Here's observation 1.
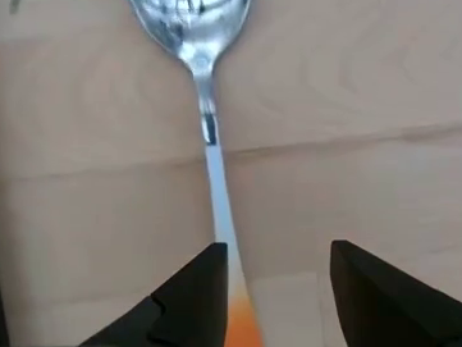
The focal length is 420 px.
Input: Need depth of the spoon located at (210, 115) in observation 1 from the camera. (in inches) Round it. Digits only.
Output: 6
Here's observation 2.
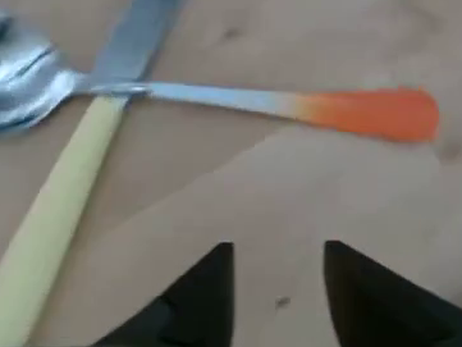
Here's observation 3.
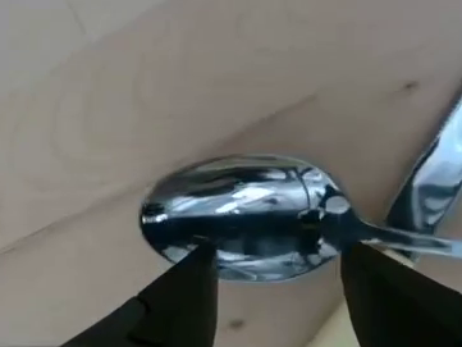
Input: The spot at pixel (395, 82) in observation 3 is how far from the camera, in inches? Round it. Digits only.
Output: 5
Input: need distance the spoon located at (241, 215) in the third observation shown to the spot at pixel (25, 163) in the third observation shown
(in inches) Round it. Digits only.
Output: 3
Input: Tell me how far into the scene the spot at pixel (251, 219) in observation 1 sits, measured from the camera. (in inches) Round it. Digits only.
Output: 6
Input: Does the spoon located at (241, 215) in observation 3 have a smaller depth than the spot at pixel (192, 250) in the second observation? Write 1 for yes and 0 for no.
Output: 1
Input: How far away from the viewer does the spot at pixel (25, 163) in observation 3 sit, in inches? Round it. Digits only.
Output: 6
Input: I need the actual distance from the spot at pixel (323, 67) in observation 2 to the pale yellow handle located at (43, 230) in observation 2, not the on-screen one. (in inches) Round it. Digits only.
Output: 5
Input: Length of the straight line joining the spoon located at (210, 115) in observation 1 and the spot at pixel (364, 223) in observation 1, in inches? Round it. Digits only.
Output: 3
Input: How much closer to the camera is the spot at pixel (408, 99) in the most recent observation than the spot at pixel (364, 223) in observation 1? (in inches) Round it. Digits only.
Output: 1
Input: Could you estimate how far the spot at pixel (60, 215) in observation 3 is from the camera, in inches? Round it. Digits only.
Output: 6
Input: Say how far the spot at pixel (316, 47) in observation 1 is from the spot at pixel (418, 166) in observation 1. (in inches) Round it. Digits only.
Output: 2
